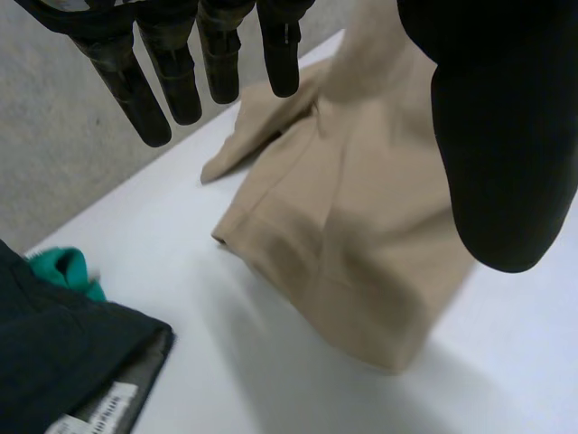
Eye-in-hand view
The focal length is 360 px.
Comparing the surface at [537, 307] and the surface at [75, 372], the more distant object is the surface at [75, 372].
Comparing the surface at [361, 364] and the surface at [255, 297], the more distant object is the surface at [255, 297].
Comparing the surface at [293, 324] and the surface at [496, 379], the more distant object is the surface at [293, 324].
